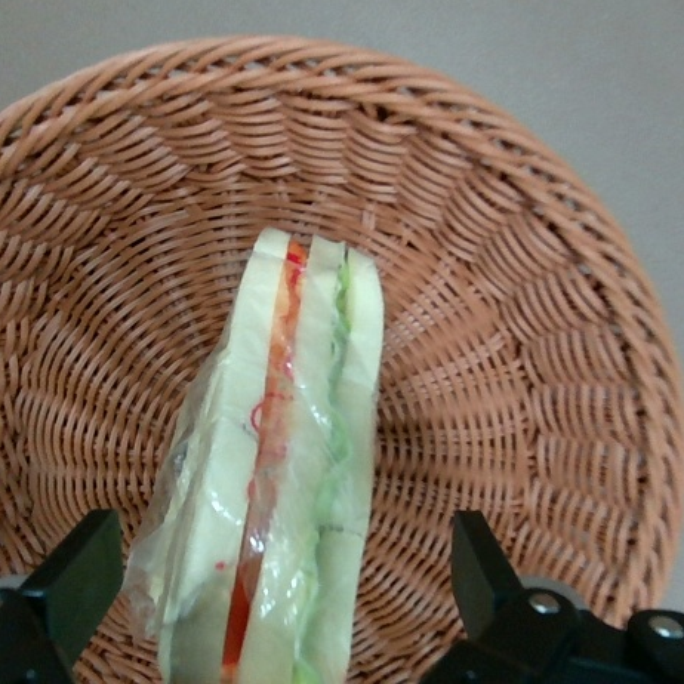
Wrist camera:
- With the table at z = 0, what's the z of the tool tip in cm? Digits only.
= 8.7
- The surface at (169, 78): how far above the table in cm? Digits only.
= 5.6
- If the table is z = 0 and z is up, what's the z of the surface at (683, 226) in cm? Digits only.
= 0.0
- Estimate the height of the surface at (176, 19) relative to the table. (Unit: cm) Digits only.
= 0.0
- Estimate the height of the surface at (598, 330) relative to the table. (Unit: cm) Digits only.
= 4.3
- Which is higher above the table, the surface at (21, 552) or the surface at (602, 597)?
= surface at (602, 597)
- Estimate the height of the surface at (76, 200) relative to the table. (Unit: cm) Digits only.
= 2.8
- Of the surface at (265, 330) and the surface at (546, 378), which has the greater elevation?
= surface at (265, 330)
